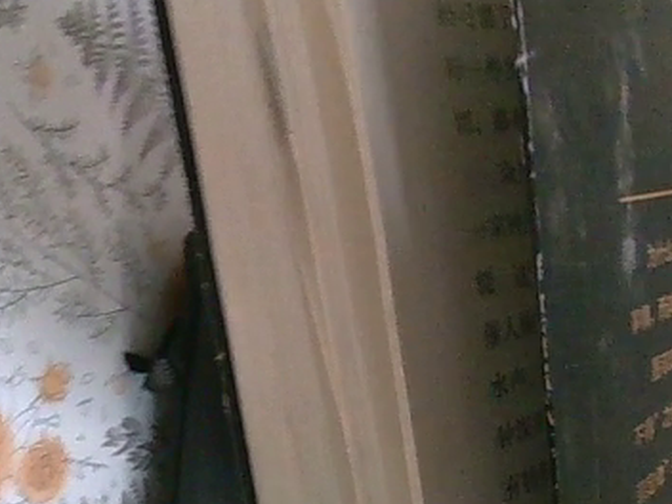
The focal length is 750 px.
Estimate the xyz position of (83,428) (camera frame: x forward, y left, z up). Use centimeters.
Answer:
(33.0, 11.7, -8.2)

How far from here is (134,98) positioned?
0.384 metres

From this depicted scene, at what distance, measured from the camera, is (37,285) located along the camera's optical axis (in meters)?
0.306

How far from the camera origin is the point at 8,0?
301 mm

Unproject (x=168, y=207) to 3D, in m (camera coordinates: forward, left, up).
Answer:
(0.409, 0.093, 0.025)

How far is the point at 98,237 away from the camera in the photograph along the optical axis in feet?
1.141

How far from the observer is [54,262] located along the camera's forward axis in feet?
1.044

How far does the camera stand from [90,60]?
1.152 feet

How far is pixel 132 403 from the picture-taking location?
1.204ft

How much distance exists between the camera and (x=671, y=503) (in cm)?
11.0

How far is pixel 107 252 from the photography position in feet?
1.165
